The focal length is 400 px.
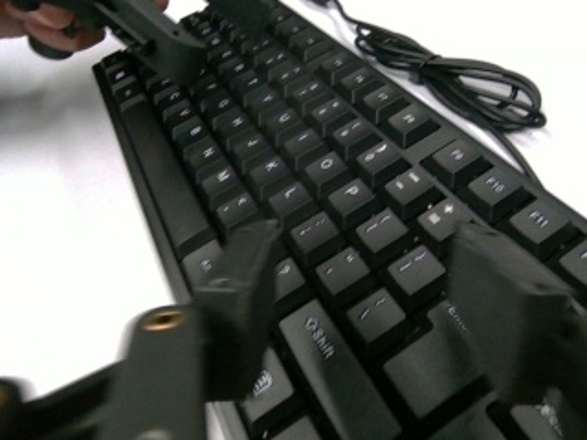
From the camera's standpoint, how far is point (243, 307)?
6.8 cm

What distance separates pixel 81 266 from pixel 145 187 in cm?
4.5

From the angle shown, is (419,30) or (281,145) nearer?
(281,145)

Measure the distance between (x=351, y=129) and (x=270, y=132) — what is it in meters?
0.038

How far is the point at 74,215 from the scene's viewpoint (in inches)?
8.24

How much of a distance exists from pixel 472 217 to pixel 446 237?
0.013 metres

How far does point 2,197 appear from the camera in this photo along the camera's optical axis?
0.766ft

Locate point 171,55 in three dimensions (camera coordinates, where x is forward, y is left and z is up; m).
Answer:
(0.172, 0.051, 0.069)

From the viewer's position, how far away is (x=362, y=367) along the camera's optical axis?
11.4cm

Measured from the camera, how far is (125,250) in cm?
18.6

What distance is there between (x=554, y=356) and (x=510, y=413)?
0.128 feet

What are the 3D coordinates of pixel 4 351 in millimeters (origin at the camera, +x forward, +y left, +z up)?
(170, 116, -53)

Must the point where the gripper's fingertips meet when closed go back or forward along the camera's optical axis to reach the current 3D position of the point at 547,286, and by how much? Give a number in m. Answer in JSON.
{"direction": "back", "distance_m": 0.048}

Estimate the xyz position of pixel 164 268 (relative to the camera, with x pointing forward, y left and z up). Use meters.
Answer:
(0.157, 0.049, -0.019)

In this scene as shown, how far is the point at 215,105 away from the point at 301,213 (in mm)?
89

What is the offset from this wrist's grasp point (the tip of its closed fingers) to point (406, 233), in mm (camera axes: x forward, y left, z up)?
(20, -20, 2)

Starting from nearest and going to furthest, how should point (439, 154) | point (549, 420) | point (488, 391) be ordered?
point (549, 420), point (488, 391), point (439, 154)

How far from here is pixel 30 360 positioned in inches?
6.44

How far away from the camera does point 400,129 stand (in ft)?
0.523

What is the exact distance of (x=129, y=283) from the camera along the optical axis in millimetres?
174

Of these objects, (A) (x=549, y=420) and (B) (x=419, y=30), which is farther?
(B) (x=419, y=30)

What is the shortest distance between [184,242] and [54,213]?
0.099m

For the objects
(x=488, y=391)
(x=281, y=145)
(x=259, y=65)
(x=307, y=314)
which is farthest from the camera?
(x=259, y=65)

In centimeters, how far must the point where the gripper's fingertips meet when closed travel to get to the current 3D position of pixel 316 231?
3.2

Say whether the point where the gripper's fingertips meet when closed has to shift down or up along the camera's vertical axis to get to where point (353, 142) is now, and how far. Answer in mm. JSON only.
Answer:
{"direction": "up", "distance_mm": 39}

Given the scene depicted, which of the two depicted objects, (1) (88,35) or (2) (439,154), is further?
(1) (88,35)

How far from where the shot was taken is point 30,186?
0.233m
